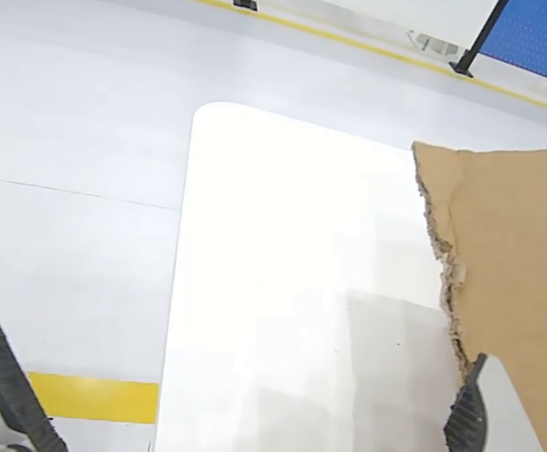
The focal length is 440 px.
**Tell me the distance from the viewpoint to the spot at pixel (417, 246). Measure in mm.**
399 mm.

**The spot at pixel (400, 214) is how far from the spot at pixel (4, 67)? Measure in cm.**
167.9 cm.

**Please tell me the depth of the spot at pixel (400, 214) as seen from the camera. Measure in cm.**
42.7 cm.

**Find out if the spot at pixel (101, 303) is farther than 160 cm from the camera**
Nope.

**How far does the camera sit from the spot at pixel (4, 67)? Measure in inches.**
63.9 in.

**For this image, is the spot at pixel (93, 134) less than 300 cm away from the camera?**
Yep.

